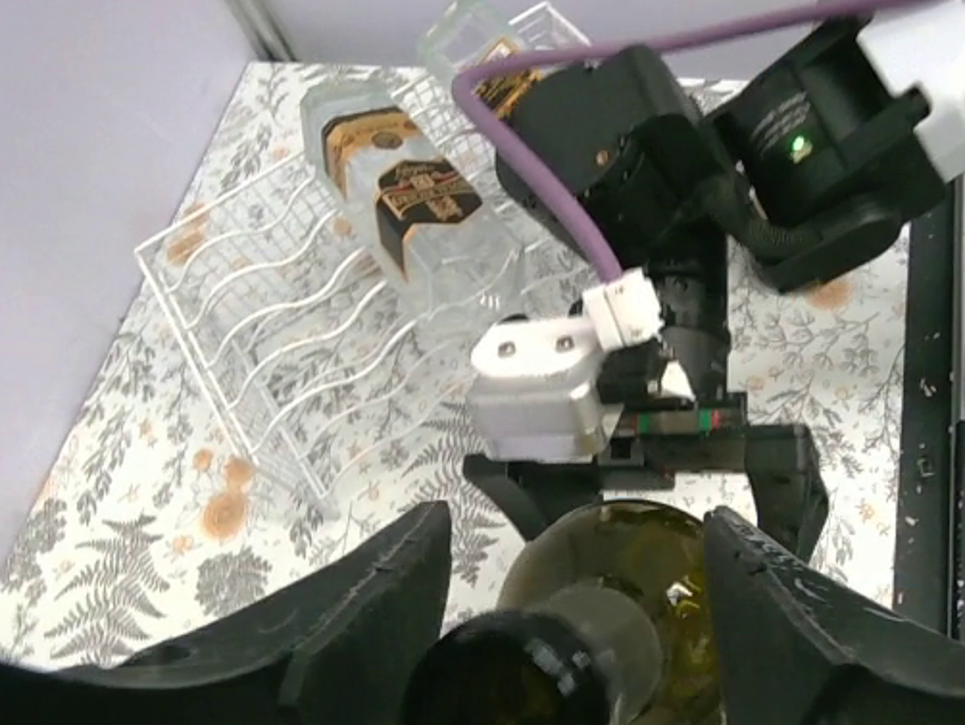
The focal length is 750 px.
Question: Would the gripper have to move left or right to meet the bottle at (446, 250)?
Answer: left

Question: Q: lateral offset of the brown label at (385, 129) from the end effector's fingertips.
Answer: 13.0 cm left

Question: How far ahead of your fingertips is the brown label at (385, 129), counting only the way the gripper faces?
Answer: 38.1 cm

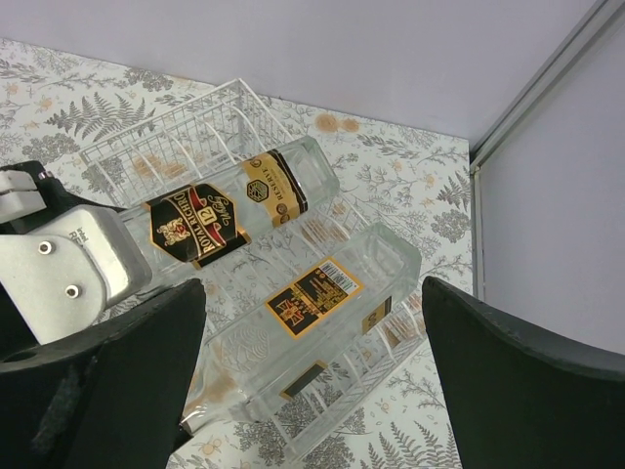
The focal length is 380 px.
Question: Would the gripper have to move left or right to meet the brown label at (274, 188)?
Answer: left

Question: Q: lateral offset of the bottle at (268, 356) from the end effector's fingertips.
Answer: 3.4 cm left

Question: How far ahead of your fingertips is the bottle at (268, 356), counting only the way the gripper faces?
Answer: 3.6 cm

